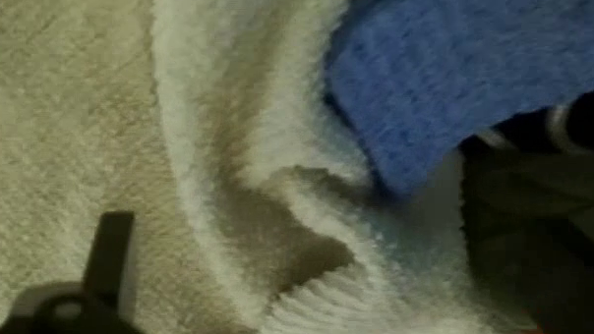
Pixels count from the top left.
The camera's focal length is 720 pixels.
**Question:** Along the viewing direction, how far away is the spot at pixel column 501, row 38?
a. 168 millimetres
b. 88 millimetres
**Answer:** a. 168 millimetres

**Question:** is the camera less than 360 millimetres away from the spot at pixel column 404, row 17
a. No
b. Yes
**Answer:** b. Yes

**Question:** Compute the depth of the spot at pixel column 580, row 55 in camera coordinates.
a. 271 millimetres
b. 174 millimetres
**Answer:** b. 174 millimetres

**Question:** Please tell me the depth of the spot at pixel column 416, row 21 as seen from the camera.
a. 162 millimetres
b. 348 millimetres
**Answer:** a. 162 millimetres

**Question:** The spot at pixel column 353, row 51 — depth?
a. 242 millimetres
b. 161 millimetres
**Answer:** b. 161 millimetres

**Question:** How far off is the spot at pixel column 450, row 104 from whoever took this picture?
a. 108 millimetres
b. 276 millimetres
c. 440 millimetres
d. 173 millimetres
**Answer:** d. 173 millimetres

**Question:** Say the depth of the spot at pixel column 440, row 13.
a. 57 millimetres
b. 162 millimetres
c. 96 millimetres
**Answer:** b. 162 millimetres

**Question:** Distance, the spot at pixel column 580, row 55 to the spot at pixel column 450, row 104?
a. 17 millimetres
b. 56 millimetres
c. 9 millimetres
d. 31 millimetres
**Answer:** d. 31 millimetres

